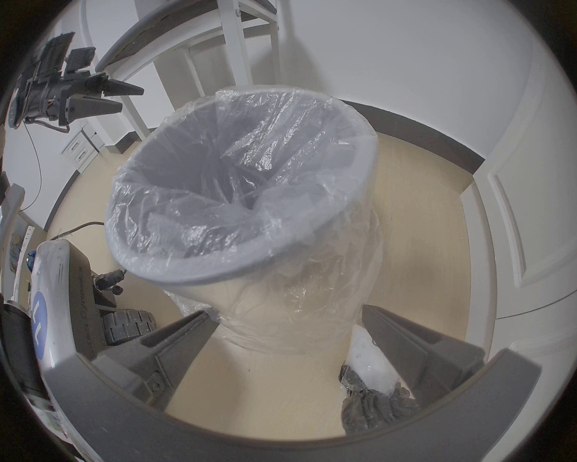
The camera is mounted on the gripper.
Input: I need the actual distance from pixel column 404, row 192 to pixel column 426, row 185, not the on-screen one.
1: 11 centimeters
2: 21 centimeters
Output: 1: 11 centimeters
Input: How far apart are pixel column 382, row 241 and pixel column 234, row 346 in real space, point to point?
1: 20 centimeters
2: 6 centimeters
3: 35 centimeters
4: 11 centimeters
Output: 3: 35 centimeters
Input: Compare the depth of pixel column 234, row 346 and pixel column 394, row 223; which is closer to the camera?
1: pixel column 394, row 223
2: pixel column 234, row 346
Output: 2: pixel column 234, row 346
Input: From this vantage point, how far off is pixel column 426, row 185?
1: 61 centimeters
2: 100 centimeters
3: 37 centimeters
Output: 3: 37 centimeters
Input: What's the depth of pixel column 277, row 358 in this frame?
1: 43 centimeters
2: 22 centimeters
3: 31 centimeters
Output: 2: 22 centimeters
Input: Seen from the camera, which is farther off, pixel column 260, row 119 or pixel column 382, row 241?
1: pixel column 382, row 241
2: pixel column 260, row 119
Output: 1: pixel column 382, row 241
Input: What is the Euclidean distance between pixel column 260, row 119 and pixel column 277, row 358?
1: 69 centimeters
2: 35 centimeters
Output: 2: 35 centimeters
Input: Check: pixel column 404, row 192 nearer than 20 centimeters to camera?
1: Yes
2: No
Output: 2: No
